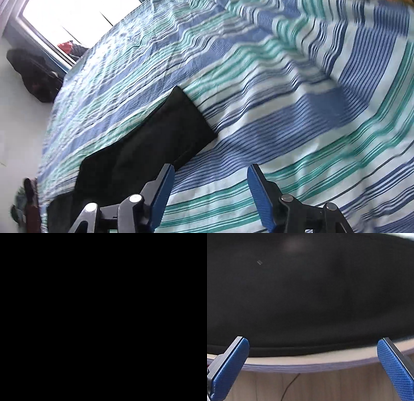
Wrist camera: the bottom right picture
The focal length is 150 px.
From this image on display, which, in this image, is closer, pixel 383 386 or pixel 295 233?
pixel 295 233

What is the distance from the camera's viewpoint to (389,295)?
0.182 m

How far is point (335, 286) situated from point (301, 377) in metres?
0.508

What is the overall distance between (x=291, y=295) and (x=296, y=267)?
0.040 m

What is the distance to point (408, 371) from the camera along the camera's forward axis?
7.1cm

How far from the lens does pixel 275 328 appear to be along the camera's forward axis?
16.7cm

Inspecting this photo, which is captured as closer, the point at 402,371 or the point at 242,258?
the point at 402,371

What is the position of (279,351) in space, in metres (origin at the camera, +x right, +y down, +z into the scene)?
(-0.033, 0.038, 0.163)

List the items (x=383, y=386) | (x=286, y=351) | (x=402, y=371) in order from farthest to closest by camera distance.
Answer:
1. (x=383, y=386)
2. (x=286, y=351)
3. (x=402, y=371)

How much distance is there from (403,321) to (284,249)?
18.8 centimetres

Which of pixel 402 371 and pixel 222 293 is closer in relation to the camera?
pixel 402 371

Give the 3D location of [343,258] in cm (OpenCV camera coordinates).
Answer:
(4.6, -8.0, 19.9)

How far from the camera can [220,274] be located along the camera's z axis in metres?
0.185

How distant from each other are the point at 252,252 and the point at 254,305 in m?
0.084

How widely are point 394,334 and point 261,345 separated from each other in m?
0.156

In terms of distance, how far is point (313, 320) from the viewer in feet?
0.562

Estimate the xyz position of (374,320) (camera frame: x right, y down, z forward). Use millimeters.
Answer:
(75, 5, 172)

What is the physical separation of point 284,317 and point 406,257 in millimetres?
211

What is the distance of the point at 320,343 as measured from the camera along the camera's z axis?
167mm

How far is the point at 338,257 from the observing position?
0.199 m

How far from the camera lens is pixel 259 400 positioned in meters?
0.564

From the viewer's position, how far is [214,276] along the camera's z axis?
18.4 cm

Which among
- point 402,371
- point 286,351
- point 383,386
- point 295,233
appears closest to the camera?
point 402,371
